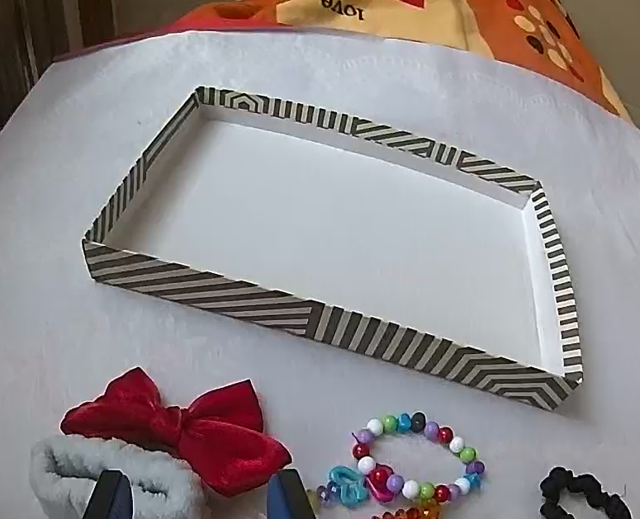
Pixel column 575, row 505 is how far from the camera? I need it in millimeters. 267mm
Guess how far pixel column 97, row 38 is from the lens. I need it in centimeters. 77.4cm
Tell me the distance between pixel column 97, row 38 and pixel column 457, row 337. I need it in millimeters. 778mm
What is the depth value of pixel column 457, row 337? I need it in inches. 13.2in
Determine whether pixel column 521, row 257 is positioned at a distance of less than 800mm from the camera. yes
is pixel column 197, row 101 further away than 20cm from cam yes
